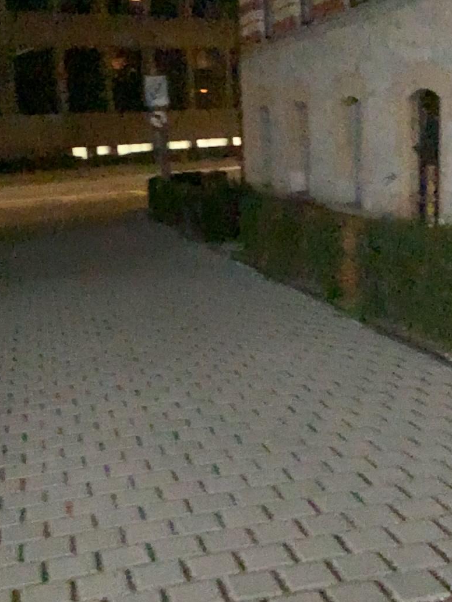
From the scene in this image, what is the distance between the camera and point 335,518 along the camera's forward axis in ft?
11.8

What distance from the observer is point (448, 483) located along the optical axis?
3850 millimetres

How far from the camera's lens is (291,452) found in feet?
14.4

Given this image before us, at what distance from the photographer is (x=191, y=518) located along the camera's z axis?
3.72m
